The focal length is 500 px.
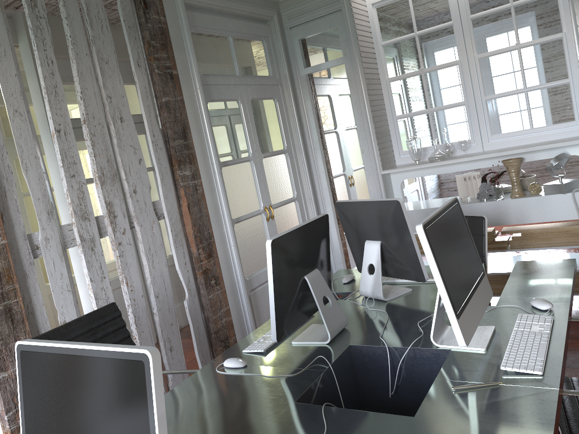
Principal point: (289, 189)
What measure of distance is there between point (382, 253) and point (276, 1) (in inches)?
106

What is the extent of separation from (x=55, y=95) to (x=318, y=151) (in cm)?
236

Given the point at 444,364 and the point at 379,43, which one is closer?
the point at 444,364

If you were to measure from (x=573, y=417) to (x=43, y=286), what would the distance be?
449 cm

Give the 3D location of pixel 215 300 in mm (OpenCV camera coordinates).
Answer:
(-474, 713, 3190)

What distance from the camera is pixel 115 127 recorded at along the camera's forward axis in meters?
2.76

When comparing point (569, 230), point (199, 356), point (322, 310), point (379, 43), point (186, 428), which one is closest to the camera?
point (186, 428)

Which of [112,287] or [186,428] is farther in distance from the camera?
[112,287]

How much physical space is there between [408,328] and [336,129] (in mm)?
3243

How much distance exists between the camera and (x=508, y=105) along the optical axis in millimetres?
3857

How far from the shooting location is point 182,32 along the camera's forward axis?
10.7ft

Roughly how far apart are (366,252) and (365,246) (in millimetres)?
31

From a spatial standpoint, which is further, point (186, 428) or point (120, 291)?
point (120, 291)

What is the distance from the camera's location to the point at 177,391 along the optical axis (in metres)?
1.88

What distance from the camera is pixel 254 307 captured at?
3.60 meters

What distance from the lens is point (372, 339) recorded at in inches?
78.0

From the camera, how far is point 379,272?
2398 millimetres

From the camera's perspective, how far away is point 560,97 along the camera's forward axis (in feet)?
12.0

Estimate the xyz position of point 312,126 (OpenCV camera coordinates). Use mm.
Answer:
(199, -546, 4359)

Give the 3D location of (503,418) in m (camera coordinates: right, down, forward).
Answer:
(0.56, 0.60, 1.31)

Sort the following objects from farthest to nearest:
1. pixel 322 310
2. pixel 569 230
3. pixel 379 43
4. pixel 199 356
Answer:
pixel 379 43
pixel 569 230
pixel 199 356
pixel 322 310

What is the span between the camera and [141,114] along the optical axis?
4911mm

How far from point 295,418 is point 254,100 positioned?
2804 mm
